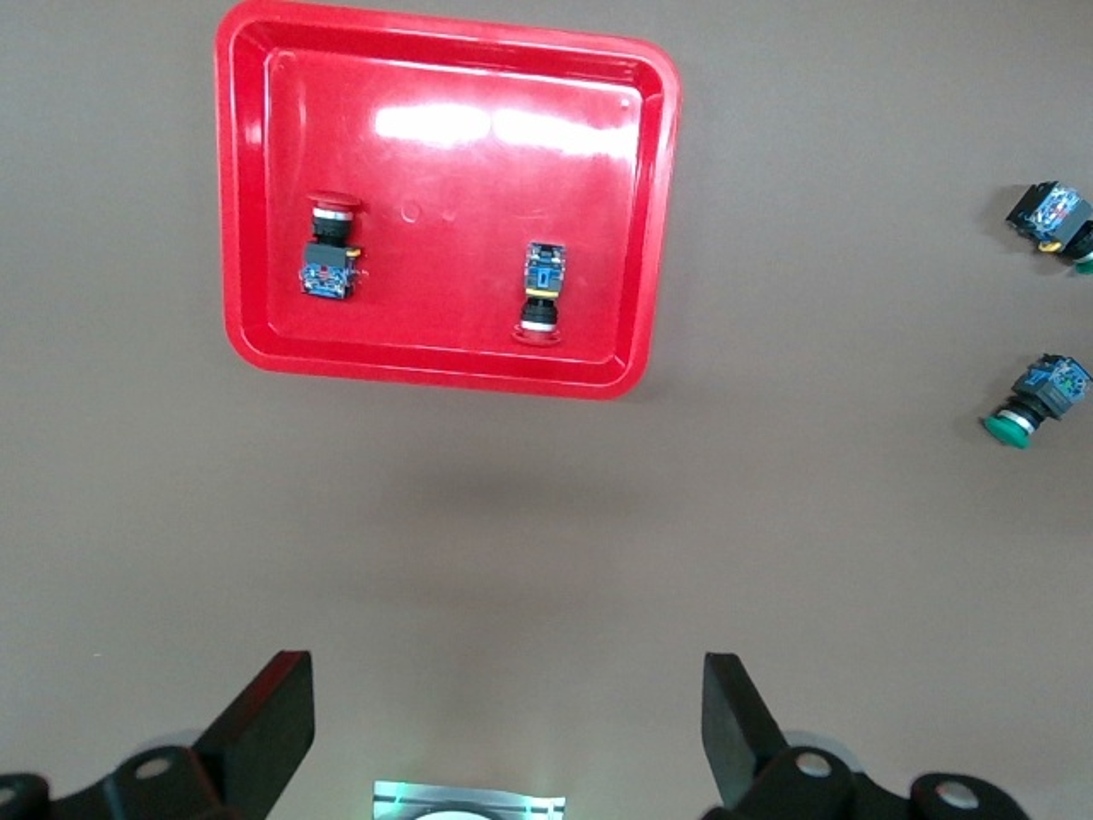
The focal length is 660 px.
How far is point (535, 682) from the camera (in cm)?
63.6
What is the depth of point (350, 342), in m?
0.54
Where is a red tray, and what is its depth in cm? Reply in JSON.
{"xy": [484, 140], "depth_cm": 50.6}
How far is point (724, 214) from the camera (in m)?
0.52
